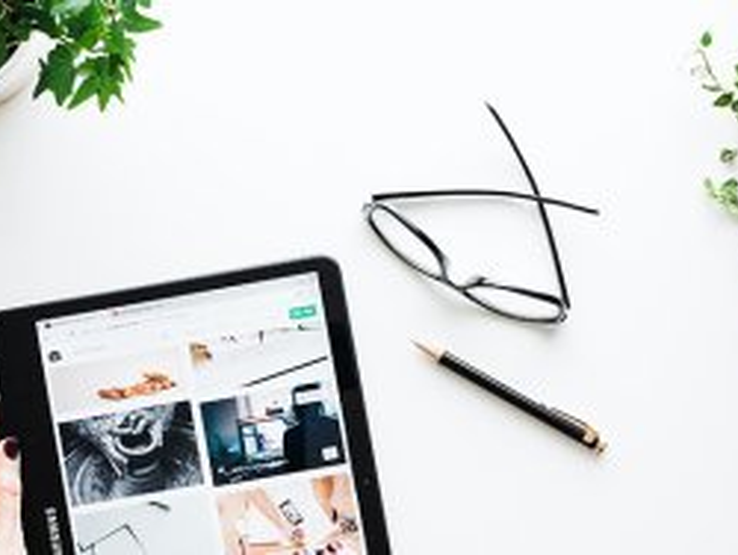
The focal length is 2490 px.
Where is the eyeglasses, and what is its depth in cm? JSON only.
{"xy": [476, 287], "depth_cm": 155.7}
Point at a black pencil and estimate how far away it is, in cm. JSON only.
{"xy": [518, 400], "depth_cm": 154.2}
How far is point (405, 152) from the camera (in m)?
1.563
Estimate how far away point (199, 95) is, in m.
1.568
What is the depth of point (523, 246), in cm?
156.4
